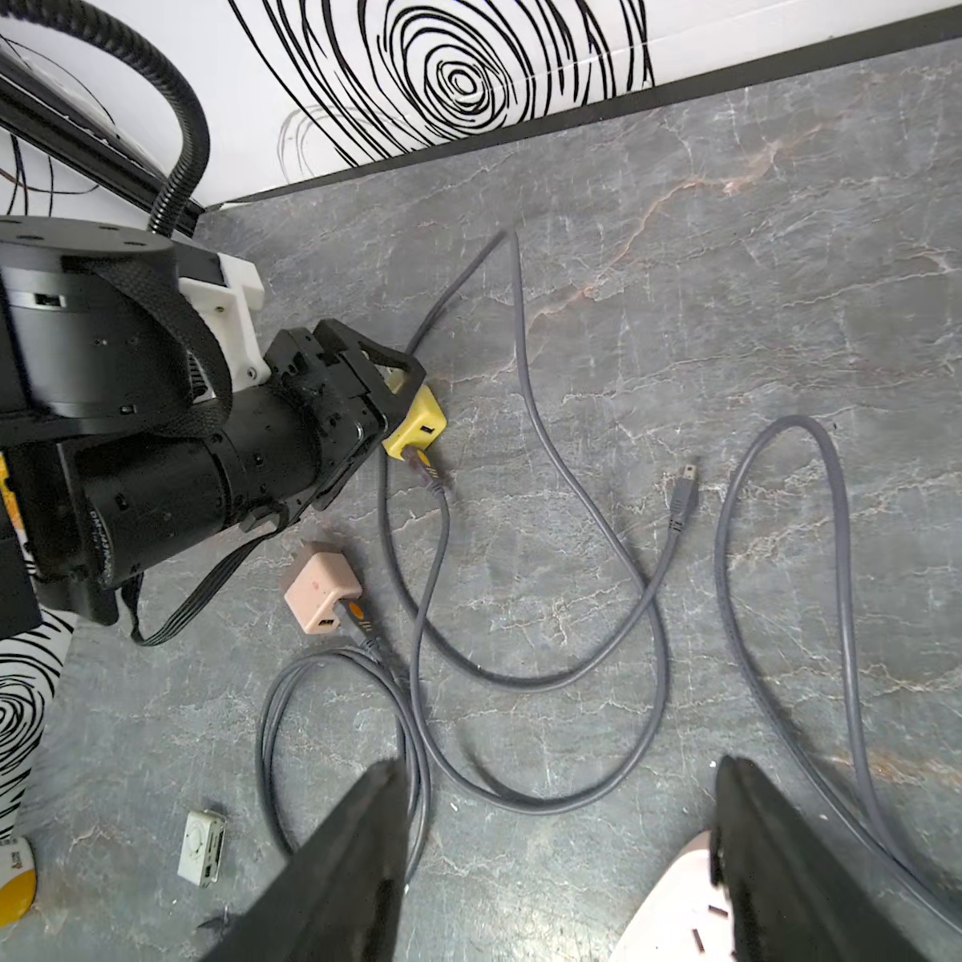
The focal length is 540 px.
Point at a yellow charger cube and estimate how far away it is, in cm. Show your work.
Pixel: (425, 422)
Edge pixels: (398, 459), (436, 401)
Apparent size = sqrt((436 - 398)^2 + (459 - 401)^2) = 69 px
True size: about 4.5 cm
Distance from the camera = focal length * true size / apparent size = 540 * 4.5 / 69 = 35.2 cm
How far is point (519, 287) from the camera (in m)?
0.362
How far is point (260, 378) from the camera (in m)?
0.278
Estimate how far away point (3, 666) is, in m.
0.550
